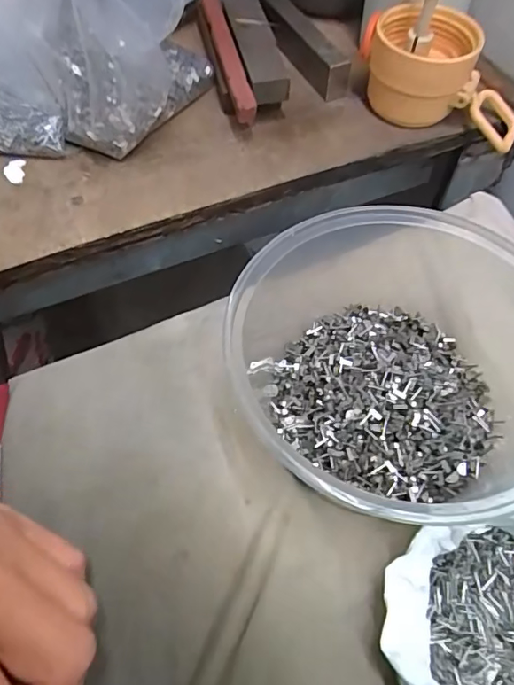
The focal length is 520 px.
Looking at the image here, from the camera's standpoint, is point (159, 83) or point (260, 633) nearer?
point (260, 633)

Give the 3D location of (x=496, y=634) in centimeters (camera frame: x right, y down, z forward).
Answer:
(9.5, 11.5, 20.3)

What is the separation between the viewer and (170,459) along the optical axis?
9.71 inches

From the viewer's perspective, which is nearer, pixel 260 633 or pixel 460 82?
pixel 260 633

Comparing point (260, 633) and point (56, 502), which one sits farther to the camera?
point (56, 502)

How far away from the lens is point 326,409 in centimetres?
24.3

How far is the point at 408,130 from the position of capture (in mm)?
332

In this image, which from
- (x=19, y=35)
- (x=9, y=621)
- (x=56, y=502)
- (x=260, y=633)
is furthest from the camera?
(x=19, y=35)

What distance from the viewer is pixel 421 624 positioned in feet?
0.597

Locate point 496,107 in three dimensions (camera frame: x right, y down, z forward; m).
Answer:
(0.155, -0.152, 0.333)

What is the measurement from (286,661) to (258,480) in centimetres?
7.2

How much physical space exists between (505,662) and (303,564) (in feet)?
0.274

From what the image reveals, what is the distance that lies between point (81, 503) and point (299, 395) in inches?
4.38

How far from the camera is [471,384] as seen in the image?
0.823ft

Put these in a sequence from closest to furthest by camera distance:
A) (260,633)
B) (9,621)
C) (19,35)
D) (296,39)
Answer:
(9,621)
(260,633)
(19,35)
(296,39)

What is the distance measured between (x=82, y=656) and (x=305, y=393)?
0.140m

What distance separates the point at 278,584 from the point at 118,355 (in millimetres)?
145

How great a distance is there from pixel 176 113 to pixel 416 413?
251 millimetres

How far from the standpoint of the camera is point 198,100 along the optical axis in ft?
1.161

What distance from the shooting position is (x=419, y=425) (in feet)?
0.756

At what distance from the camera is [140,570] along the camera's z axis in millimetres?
218

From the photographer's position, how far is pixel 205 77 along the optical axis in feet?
1.159

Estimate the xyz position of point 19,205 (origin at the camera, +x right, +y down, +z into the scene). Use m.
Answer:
(-0.137, -0.080, 0.299)
